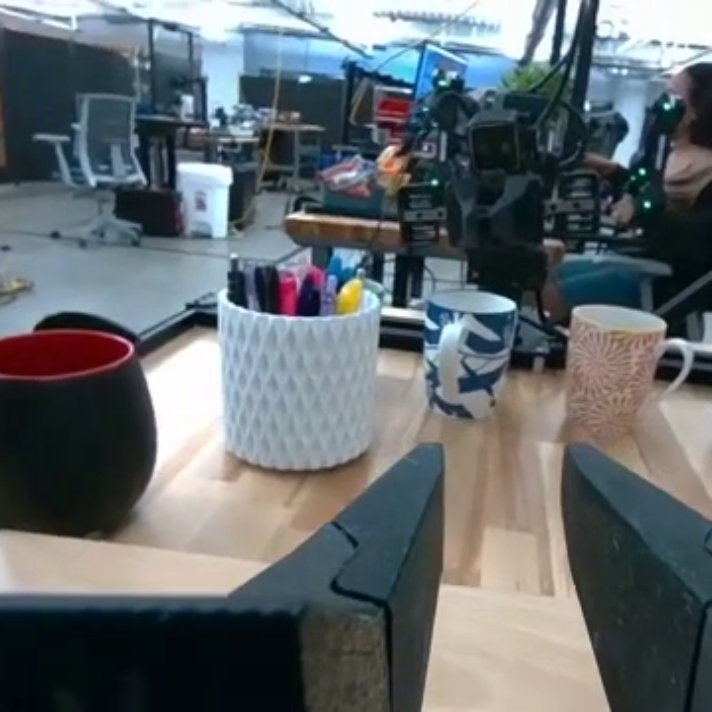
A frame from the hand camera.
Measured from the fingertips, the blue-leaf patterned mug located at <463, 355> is 44cm away.
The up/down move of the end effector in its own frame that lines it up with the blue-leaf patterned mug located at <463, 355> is 13cm down.
